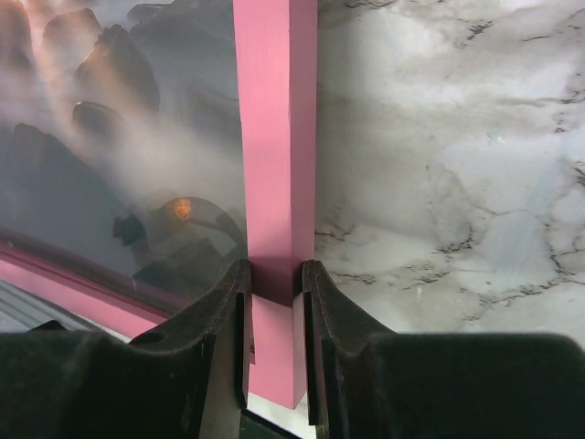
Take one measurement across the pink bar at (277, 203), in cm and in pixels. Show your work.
Actual size ~ 2.6 cm
Edge pixels: (246, 203), (313, 203)
Size in the image = 313 - 246 = 67 px
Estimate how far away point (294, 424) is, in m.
0.279
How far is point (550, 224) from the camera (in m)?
0.135
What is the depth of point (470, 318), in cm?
16.8
